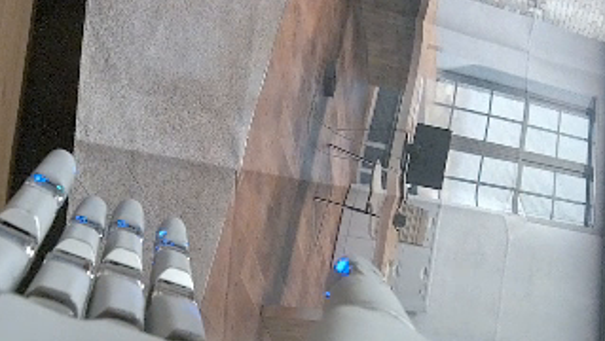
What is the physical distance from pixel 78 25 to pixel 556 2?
2.191 feet

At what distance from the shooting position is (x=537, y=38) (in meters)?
0.72

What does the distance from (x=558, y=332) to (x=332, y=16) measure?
54.1cm

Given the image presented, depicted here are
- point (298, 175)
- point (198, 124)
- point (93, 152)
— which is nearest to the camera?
point (93, 152)

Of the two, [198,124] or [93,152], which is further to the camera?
[198,124]

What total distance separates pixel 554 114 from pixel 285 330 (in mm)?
492

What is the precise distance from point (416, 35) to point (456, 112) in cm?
11.2

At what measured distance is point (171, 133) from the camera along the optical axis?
0.48 metres

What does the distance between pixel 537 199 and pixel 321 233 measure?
340 millimetres

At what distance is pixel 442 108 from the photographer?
64.5 centimetres

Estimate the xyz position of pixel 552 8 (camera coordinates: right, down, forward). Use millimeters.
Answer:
(338, -206, 735)

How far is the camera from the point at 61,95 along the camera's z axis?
0.46 metres

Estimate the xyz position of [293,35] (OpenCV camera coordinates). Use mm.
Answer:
(-18, -153, 554)

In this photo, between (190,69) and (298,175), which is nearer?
(190,69)

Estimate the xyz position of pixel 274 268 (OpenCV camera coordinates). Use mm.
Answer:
(-38, 114, 526)

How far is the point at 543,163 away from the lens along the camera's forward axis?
2.346 feet

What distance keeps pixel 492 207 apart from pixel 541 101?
6.35 inches

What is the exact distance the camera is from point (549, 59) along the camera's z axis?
0.73 m

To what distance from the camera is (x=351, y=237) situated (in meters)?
0.57

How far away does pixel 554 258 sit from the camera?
28.25 inches

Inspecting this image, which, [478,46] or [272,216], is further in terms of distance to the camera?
[478,46]

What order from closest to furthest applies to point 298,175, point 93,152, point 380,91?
point 93,152
point 298,175
point 380,91

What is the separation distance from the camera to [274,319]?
52.3cm
